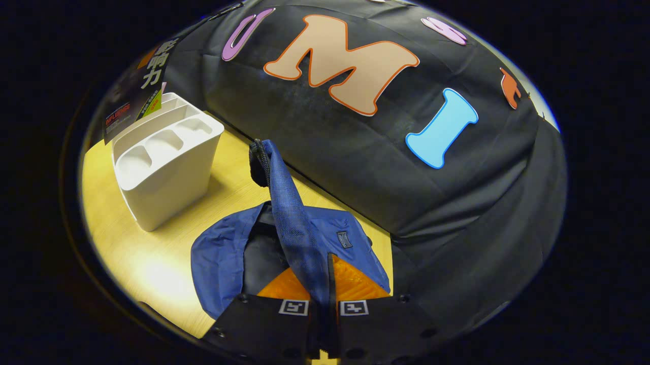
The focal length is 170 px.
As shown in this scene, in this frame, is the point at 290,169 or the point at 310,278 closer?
the point at 310,278

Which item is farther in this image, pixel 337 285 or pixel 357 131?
pixel 357 131

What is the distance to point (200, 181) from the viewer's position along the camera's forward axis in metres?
0.285

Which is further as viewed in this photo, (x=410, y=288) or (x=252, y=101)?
(x=410, y=288)

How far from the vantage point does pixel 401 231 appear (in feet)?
2.060

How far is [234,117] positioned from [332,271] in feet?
2.155

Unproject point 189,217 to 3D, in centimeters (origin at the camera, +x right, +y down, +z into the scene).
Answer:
(-30.3, 7.6, 26.1)

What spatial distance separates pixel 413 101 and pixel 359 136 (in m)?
0.218

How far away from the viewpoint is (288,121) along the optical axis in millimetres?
478

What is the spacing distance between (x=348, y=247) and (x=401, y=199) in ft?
1.047

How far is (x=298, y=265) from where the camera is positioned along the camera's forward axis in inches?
4.06

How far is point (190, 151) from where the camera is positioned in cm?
19.6

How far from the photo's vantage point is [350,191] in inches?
22.76

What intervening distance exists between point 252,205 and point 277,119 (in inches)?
12.66

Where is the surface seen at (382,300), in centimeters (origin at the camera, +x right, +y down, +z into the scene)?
(3.0, 6.7, 6.2)

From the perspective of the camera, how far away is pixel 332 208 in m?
0.588

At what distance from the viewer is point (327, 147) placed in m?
0.504
